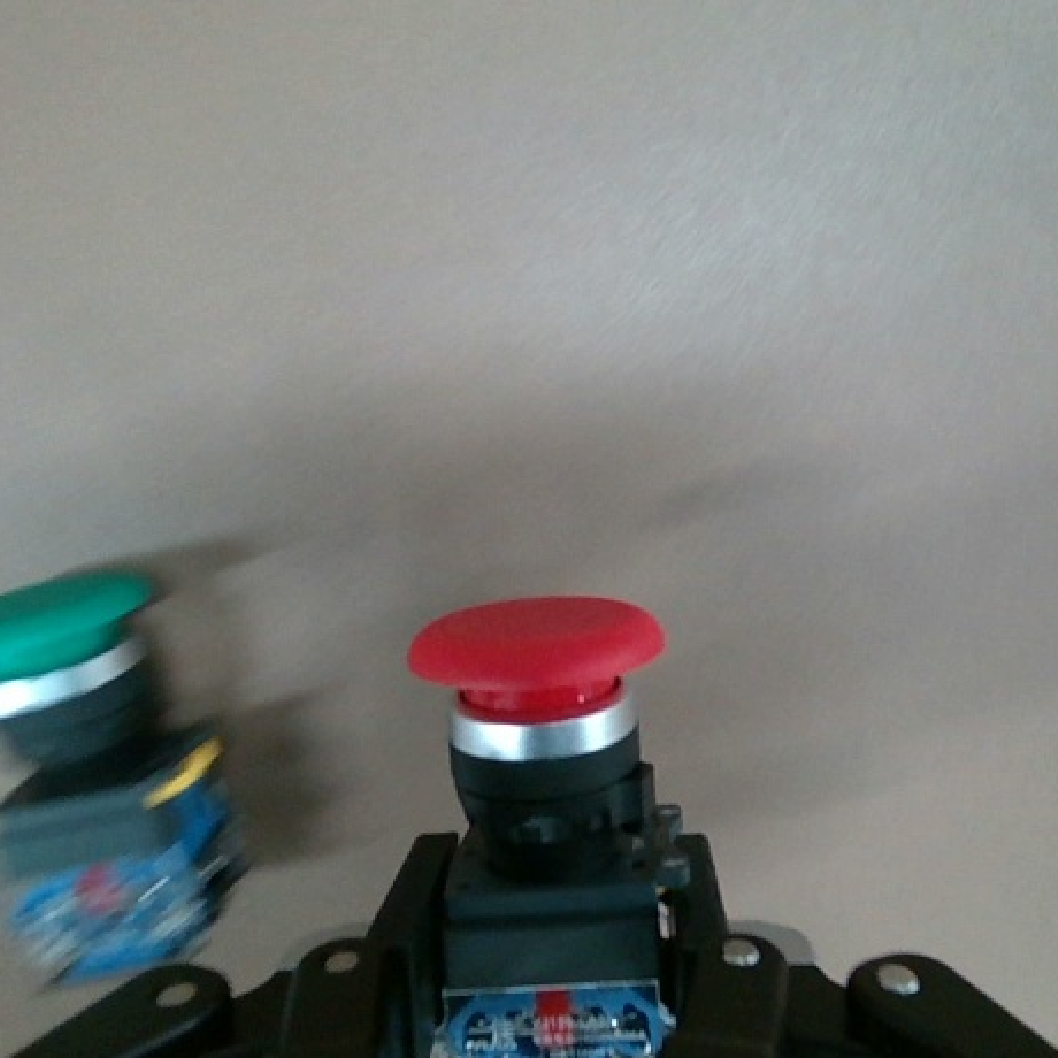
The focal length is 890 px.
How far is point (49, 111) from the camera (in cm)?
17.3
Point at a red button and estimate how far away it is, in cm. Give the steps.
Position in the image: (530, 661)
Edges: (408, 658), (652, 658)
Span in pixels = 652 - 408 = 244 px
Actual span ≈ 3.8 cm
Depth = focal length * actual span / span in pixels = 890 * 3.8 / 244 = 13.9 cm
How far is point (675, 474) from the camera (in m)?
0.193
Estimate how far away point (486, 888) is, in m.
0.135
